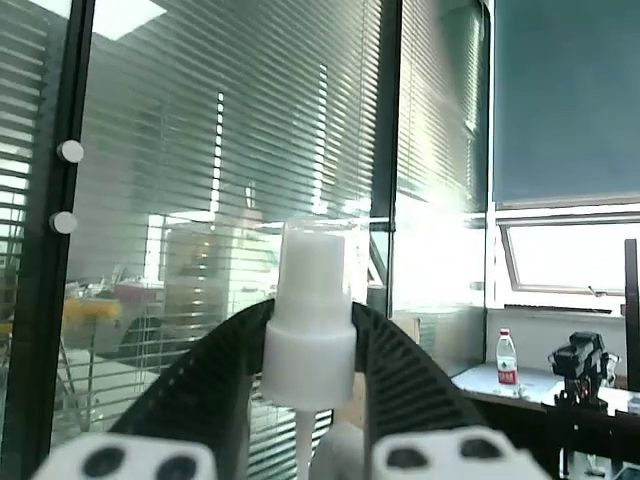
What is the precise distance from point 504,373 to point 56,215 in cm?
146.9

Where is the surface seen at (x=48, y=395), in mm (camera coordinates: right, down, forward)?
(-351, 213, 601)

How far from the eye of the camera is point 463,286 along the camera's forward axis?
1.70m

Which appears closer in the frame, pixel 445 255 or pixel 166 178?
pixel 166 178

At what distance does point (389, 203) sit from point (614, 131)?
1003mm

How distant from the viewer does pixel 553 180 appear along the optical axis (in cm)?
176.5

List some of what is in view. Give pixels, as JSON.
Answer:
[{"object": "thin dip tube", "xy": [301, 440]}]

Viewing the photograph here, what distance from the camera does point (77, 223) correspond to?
62.6cm

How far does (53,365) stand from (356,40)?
977mm

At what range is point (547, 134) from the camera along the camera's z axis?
1783 millimetres

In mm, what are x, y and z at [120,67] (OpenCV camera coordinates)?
(-284, -243, 667)

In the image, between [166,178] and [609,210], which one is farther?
[609,210]

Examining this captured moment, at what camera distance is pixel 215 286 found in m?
0.82

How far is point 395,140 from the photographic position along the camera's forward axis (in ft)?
4.28

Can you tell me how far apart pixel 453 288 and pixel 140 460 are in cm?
164.5

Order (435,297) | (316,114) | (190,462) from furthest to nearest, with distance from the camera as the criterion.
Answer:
(435,297), (316,114), (190,462)

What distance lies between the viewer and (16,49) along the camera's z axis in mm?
561

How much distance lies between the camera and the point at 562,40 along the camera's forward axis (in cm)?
177.8
